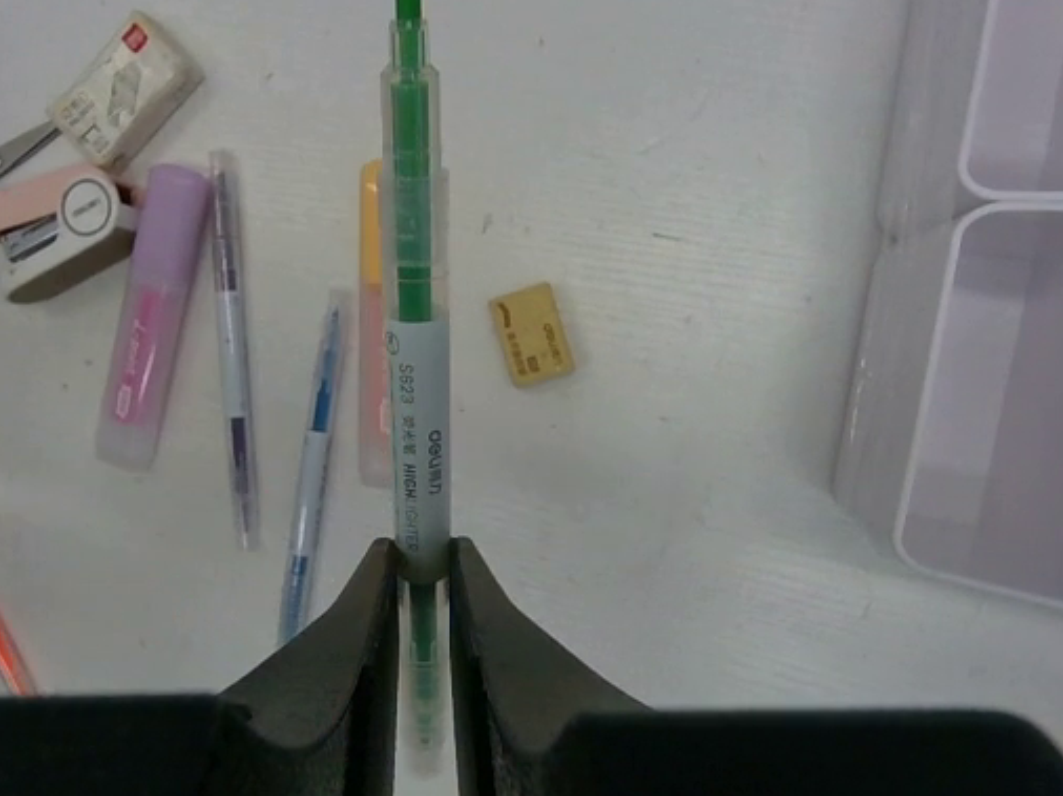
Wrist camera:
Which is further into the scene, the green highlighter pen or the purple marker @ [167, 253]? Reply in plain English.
The farther one is the purple marker.
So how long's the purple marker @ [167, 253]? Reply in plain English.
Roughly 0.119 m at its longest.
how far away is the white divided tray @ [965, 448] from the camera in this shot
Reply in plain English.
It's roughly 0.268 m from the lens.
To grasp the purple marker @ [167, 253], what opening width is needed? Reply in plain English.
The purple marker @ [167, 253]: about 0.023 m.
